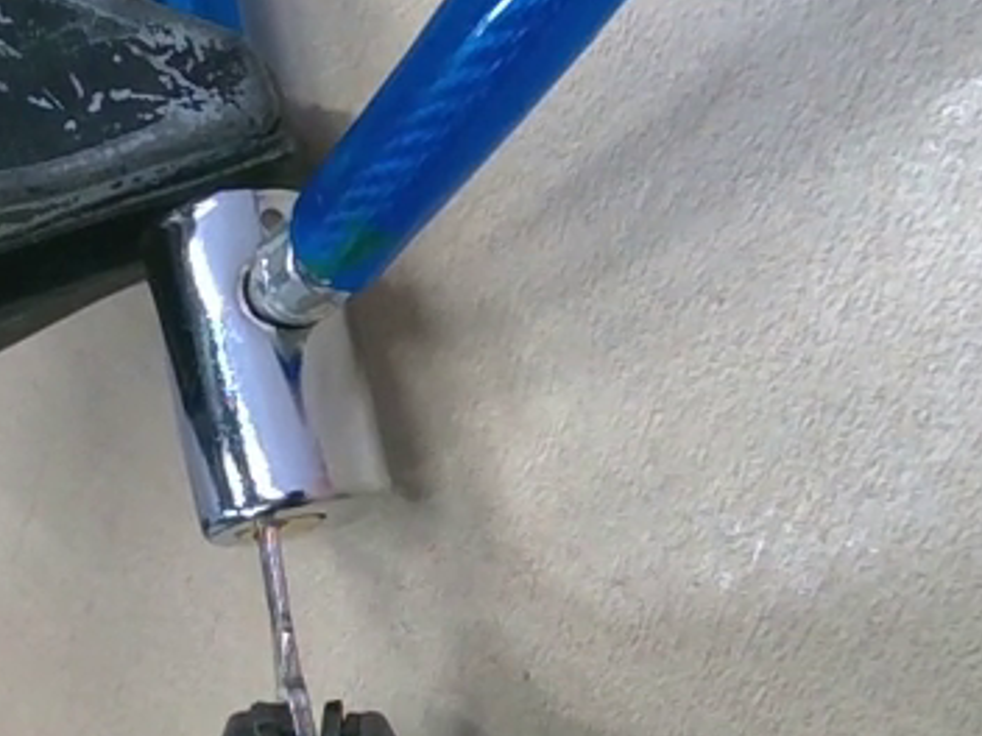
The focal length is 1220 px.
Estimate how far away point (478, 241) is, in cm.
14.9
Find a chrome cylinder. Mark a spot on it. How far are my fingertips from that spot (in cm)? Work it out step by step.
Where the fingertips would meet: at (319, 708), depth ≈ 14.8 cm
Chrome cylinder: at (283, 455), depth ≈ 14.0 cm
Ahead = object depth - fingertip depth = 14.0 - 14.8 = -0.8 cm
Right of the fingertips ≈ -0.4 cm
Down from the fingertips ≈ -3.0 cm
Total distance = √(ahead² + right² + down²) = √((-0.8)² + (-0.4)² + (-3.0)²) = 3.1 cm
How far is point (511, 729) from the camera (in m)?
0.155
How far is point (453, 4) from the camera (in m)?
0.104
